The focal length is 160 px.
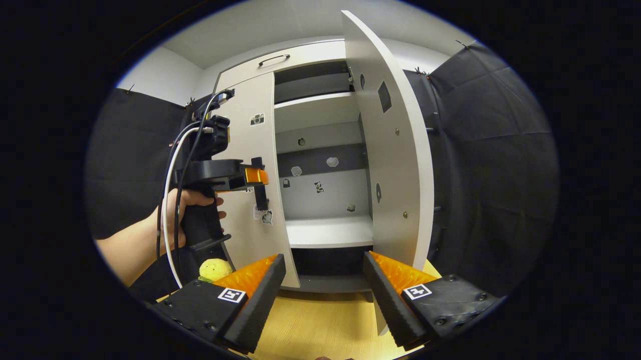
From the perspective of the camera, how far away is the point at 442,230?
0.806m

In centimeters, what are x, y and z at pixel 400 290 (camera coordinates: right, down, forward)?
(5.2, 7.9, 7.3)

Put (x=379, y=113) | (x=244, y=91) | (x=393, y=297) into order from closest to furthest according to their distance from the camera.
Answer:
(x=393, y=297), (x=379, y=113), (x=244, y=91)

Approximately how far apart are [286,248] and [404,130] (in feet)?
1.436

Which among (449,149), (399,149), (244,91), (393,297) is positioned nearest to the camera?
(393,297)

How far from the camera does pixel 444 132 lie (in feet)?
2.471

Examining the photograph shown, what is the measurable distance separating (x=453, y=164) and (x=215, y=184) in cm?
109.4

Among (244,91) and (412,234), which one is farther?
(244,91)

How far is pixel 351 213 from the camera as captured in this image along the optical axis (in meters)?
0.667

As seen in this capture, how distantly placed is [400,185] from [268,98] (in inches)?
16.73

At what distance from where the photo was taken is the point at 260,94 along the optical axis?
377 mm

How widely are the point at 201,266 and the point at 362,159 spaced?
0.986 m

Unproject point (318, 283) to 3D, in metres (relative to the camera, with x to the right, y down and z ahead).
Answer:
(-0.010, 0.409, 0.479)

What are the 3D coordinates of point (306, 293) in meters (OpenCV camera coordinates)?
(-0.064, 0.524, 0.523)

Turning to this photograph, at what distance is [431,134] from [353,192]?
66.6cm

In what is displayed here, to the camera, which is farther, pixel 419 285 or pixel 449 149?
pixel 449 149

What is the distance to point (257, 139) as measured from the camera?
0.389 metres

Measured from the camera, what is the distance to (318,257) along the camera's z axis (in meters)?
0.649

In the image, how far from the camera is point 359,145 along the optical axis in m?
0.638

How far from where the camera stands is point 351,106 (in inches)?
17.99

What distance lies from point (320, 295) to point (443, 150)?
1102 millimetres

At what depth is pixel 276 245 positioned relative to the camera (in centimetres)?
42.2

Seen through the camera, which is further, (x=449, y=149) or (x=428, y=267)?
(x=449, y=149)
